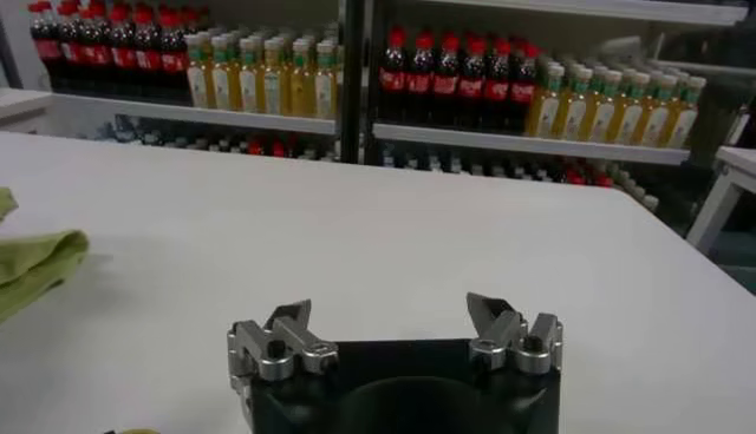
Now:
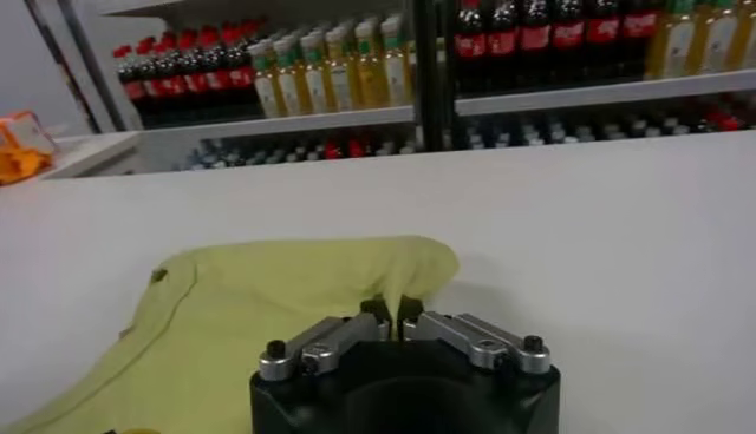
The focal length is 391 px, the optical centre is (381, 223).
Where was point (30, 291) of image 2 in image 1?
out of view
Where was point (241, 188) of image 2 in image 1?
[118, 157]
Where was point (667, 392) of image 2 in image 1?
[396, 314]
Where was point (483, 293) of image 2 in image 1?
[305, 255]
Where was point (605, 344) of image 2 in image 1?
[372, 290]
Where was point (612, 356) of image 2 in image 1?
[373, 296]
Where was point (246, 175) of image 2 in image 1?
[125, 146]
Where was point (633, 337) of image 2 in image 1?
[390, 287]
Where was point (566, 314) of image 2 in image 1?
[355, 272]
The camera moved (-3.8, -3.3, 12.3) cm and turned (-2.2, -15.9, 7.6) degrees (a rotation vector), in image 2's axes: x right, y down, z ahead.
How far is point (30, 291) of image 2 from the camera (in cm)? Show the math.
Match in image 1: out of view, so can't triangulate
Depth ≈ 42.2 cm
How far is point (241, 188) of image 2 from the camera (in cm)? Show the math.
Match in image 1: (118, 157)
Lens distortion: small
With the camera's turn undone = (118, 157) rotated by (2.2, 15.9, -7.6) degrees = (246, 175)
Shift in y = 175 - 188 = -13 px
Pixels from centre = 175 - 223 = -48 px
Depth = (focal length * move down - pixels from centre * move ahead) / shift = (391 * (-3.3) - (-48) * 12.3) / (-13) = (-1290.3 - (-590.4)) / (-13) = -699.9 / (-13) = 53.8 cm
